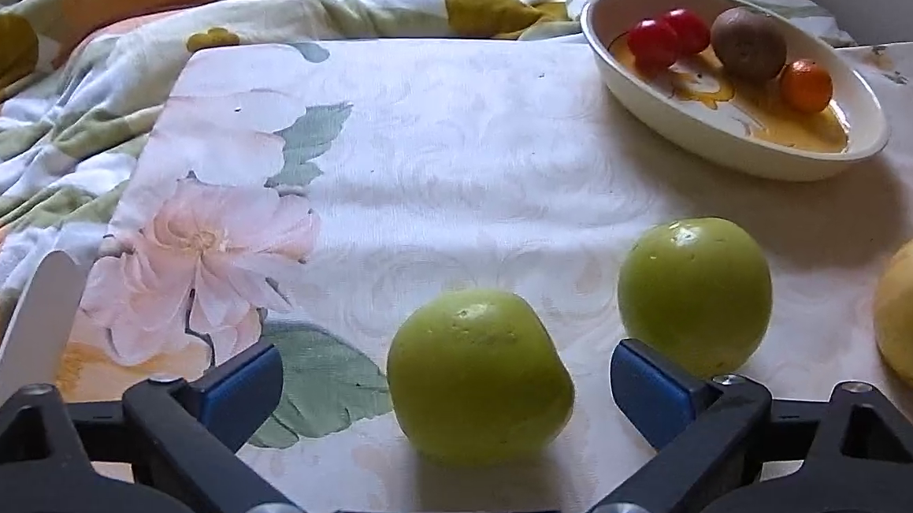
(1) If a person described the green apple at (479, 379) as being to the left of the kiwi here, did they get it right? Return JSON.
Solution: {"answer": "yes"}
(2) Which side of the kiwi would you tap to send it toward the middle of the picture, left or right? Return JSON.
Solution: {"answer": "right"}
(3) Suppose a leash fixed at the camera lets a toy go as far as the green apple at most. Could the toy get to the kiwi? Return JSON.
Solution: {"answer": "no"}
(4) If objects in the photo were listed from top to bottom, which of the kiwi or the green apple would come later? Return JSON.
Solution: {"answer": "the green apple"}
(5) Rebuilding this photo as paper cutout layers, should the kiwi be placed behind the green apple? Return JSON.
Solution: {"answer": "yes"}
(6) Does a band rising from the image's bottom edge touch the green apple before it touches the kiwi? Return JSON.
Solution: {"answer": "yes"}
